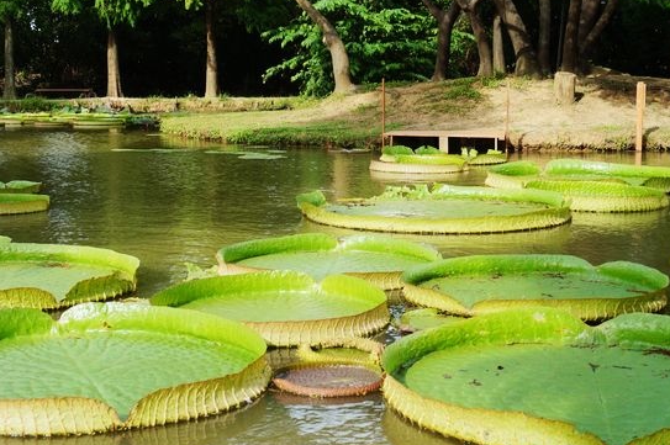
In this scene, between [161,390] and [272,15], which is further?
[272,15]

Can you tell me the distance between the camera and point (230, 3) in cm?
3128

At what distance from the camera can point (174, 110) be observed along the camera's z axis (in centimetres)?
3015

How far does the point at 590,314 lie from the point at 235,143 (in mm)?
15214

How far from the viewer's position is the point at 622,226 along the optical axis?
891cm

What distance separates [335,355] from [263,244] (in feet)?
6.50

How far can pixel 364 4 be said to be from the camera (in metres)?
28.3

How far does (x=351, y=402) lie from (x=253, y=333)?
561 millimetres

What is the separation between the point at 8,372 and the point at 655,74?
33676mm

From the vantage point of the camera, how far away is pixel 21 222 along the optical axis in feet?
29.7

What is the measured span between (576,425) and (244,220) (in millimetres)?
6040

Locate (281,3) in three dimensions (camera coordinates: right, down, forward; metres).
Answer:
(-1.80, -7.45, 31.53)

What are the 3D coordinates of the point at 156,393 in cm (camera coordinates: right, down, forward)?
(-71, 68, 373)

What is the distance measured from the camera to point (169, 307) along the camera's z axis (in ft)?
15.4

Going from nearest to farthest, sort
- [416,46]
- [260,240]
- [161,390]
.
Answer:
[161,390]
[260,240]
[416,46]

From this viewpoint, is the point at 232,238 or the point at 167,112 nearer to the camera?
the point at 232,238

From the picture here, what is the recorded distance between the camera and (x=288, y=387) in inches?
166

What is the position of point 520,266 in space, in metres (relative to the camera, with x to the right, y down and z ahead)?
(1.17, 0.28, 5.94)

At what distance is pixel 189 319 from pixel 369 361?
89cm

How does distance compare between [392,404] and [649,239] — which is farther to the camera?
[649,239]

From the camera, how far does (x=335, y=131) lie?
62.4 feet

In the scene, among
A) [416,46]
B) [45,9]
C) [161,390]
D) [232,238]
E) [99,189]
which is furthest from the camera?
[45,9]

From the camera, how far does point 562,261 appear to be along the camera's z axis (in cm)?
594
